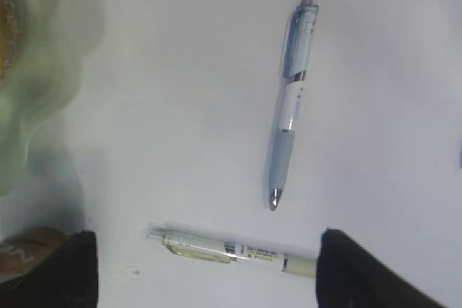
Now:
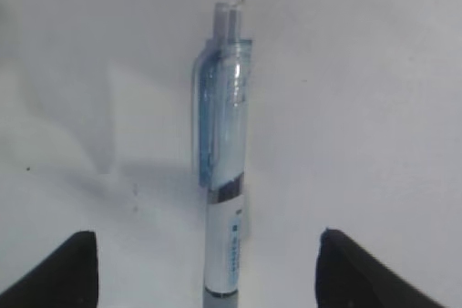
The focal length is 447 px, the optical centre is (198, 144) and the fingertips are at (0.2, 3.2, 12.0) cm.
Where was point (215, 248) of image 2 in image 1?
[287, 105]
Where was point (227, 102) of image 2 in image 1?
[304, 31]
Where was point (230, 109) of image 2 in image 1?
[305, 34]
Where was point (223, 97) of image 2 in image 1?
[302, 28]
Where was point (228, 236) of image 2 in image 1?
[294, 100]
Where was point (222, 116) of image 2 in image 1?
[300, 37]
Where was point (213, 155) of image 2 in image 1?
[293, 58]
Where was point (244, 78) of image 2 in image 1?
[313, 22]
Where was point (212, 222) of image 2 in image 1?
[287, 92]
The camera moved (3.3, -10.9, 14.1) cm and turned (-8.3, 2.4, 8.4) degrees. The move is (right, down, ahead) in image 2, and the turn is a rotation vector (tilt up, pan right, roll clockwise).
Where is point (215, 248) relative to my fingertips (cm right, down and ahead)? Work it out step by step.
Match in image 1: (287, 105)
Lens distortion: small
With the camera's turn undone = (287, 105) rotated by (8.3, -2.4, -8.4) degrees = (258, 28)
Shift in y = 28 − 248 = -220 px
Pixels from centre = 28 − 144 = -116 px
Depth = (focal length × move down − pixels from centre × move ahead) ÷ shift = (447 × (-10.9) − (-116) × 14.1) ÷ (-220) = (-4872.3 − (-1635.6)) ÷ (-220) = -3236.7 ÷ (-220) = 14.7 cm
Right of the camera = (x − centre x) × depth ÷ focal length = (215 − 198) × 14.7 ÷ 447 = 0.6 cm
Down from the camera = (y − centre y) × depth ÷ focal length = (248 − 144) × 14.7 ÷ 447 = 3.4 cm
Offset = (right, down, depth) − fingertips = (0.6, 3.4, 14.7) − (0.2, 3.2, 12.0) = (0.4, 0.2, 2.7) cm
Between the fingers? no
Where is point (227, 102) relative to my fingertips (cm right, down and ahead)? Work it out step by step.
Match in image 1: (304, 31)
Lens distortion: small
With the camera's turn undone = (304, 31) rotated by (8.3, -2.4, -8.4) degrees = (266, -53)
Shift in y = -53 − 102 = -155 px
Pixels from centre = -53 − 144 = -197 px
Depth = (focal length × move down − pixels from centre × move ahead) ÷ shift = (447 × (-10.9) − (-197) × 14.1) ÷ (-155) = (-4872.3 − (-2777.7)) ÷ (-155) = -2094.6 ÷ (-155) = 13.5 cm
Right of the camera = (x − centre x) × depth ÷ focal length = (227 − 198) × 13.5 ÷ 447 = 0.9 cm
Down from the camera = (y − centre y) × depth ÷ focal length = (102 − 144) × 13.5 ÷ 447 = -1.3 cm
Offset = (right, down, depth) − fingertips = (0.9, -1.3, 13.5) − (0.2, 3.2, 12.0) = (0.7, -4.5, 1.5) cm
Between the fingers? no
